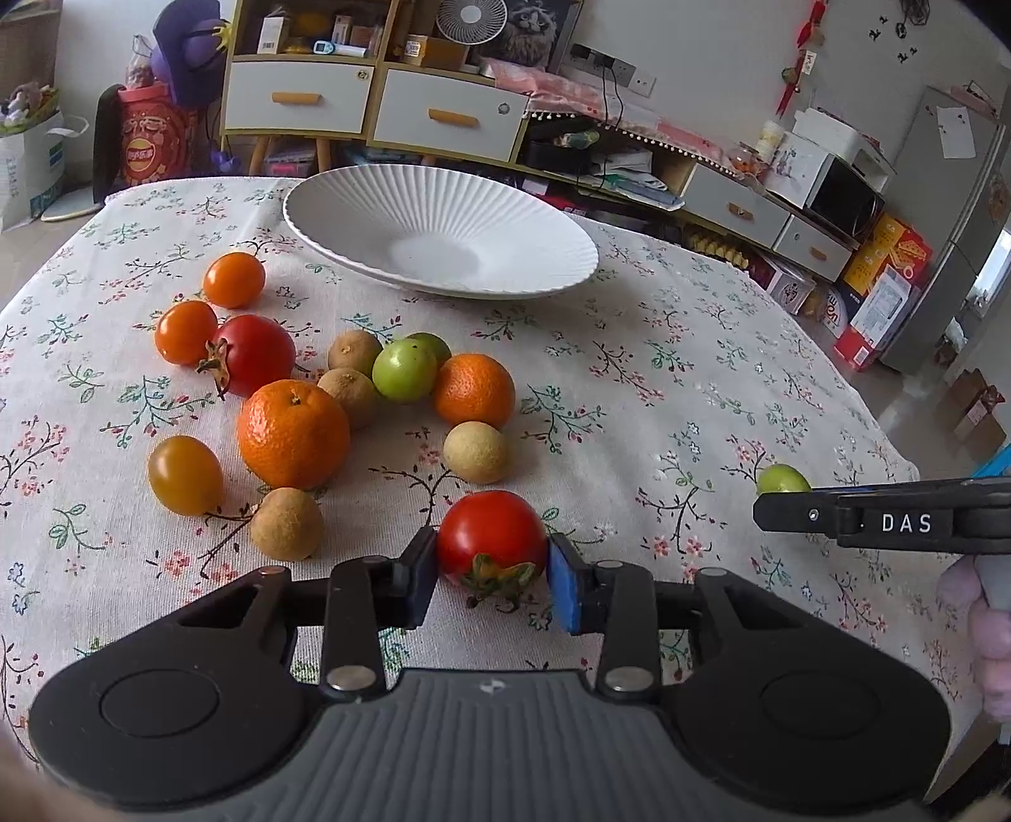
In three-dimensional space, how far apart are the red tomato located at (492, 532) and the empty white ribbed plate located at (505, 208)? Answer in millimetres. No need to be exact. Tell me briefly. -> roughly 301 mm
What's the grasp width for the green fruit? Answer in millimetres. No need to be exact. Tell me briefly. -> Around 26 mm across.
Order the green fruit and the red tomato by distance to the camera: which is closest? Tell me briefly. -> The red tomato is closer.
